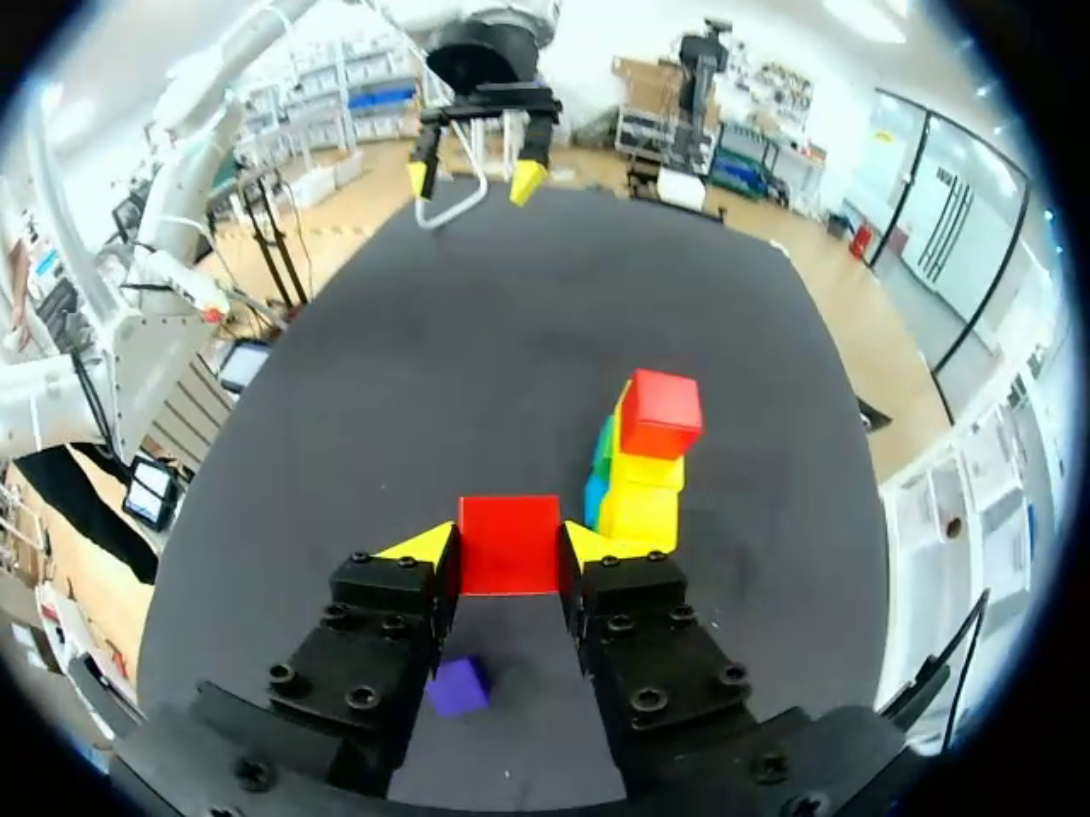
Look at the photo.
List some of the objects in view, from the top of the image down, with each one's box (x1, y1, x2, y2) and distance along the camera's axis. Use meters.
- white shelf: [615, 106, 717, 174], 2.444 m
- yellow cube: [610, 381, 685, 492], 0.156 m
- green cube: [591, 415, 615, 483], 0.209 m
- blue cube: [584, 473, 608, 531], 0.217 m
- yellow cube: [600, 482, 678, 553], 0.145 m
- purple cube: [426, 657, 489, 718], 0.141 m

